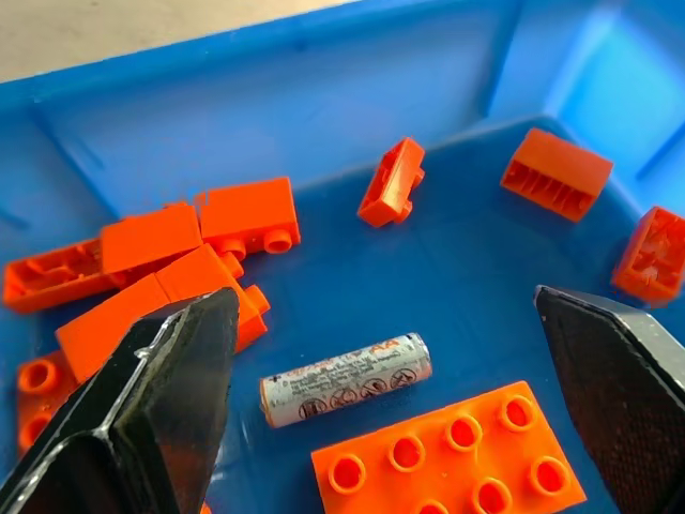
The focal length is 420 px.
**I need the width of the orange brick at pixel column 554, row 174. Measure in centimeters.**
3.1 centimeters

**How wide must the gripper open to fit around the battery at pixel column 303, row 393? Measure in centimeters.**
1.4 centimeters

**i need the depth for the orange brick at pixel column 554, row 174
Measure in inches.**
5.8 inches

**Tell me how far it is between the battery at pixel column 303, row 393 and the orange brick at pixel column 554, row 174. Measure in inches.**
4.4 inches

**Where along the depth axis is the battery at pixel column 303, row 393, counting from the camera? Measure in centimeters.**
11.6 centimeters

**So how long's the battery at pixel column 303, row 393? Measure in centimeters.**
4.8 centimeters

